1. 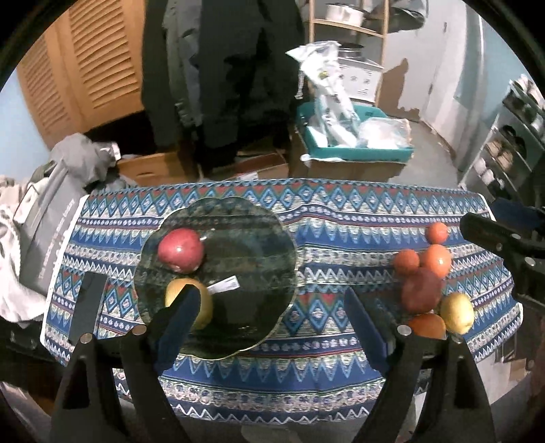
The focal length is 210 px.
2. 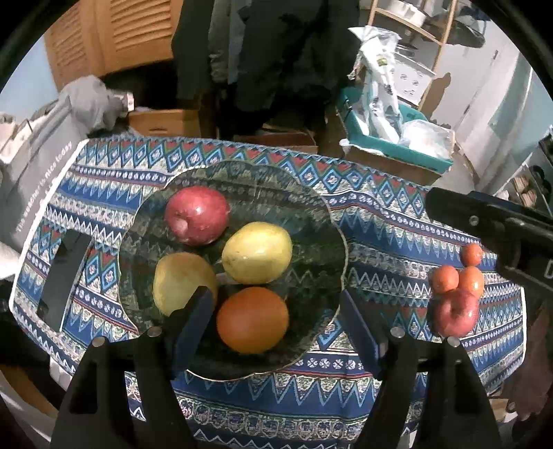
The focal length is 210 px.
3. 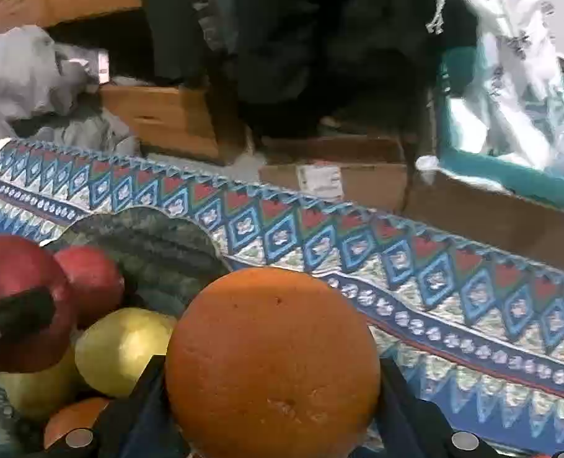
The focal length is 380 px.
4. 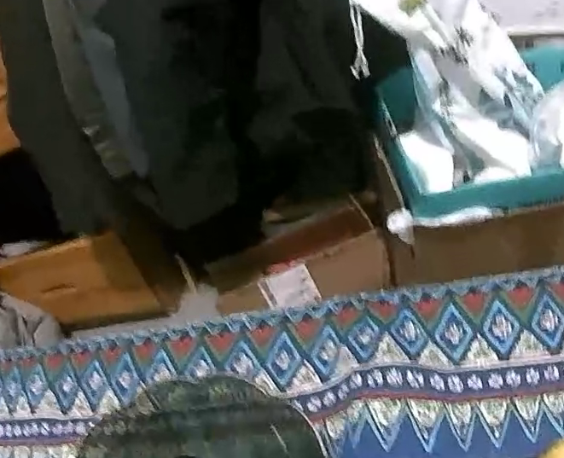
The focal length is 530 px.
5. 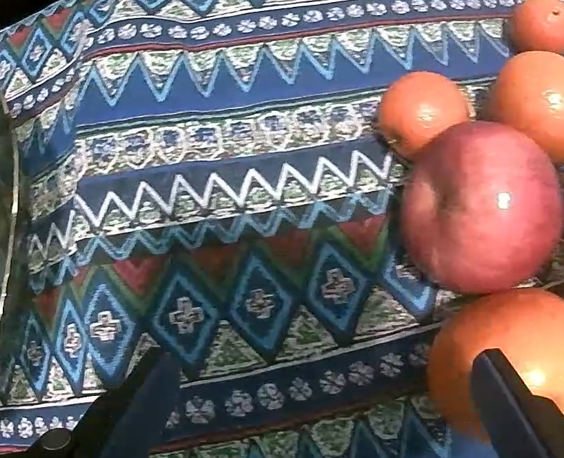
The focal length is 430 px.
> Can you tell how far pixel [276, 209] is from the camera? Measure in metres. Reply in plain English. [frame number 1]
0.37 m.
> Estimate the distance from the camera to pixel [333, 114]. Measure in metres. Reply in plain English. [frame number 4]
Around 0.66 m.
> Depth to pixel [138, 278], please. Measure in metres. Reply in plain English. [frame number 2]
It's 0.21 m away.
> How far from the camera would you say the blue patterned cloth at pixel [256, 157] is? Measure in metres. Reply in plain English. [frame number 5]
The depth is 0.21 m.
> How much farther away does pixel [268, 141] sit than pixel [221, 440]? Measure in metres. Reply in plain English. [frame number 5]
0.05 m behind.
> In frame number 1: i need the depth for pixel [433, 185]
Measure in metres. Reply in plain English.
The depth is 0.97 m.
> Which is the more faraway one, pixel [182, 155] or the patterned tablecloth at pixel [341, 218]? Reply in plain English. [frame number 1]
Pixel [182, 155] is more distant.
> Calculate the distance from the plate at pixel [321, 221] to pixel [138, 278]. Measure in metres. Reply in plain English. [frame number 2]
~0.22 m
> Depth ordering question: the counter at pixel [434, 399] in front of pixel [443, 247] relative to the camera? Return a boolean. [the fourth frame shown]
True
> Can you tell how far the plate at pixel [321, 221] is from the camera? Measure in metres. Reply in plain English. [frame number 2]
Estimated at 0.23 m.
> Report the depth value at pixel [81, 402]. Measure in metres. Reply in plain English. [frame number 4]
About 0.44 m from the camera.
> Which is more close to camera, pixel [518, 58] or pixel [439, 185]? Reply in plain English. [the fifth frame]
Pixel [439, 185] is in front.
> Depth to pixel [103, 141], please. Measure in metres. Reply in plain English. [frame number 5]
Pixel [103, 141] sits about 0.20 m away.
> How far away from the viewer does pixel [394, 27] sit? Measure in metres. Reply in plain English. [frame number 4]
Roughly 0.51 m.
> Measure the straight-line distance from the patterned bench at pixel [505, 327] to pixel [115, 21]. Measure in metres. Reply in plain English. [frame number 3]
approx 1.04 m
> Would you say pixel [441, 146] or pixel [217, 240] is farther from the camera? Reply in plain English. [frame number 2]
The more distant is pixel [441, 146].
